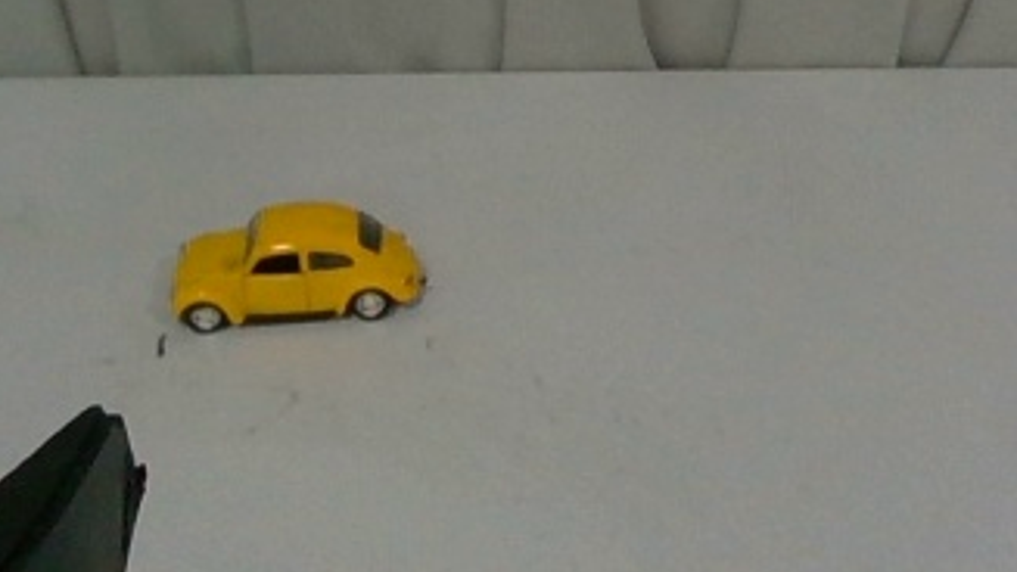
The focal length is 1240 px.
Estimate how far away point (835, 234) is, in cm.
59.1
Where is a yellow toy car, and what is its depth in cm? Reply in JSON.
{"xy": [306, 262], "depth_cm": 48.5}
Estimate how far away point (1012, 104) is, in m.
0.703
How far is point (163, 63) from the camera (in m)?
0.673
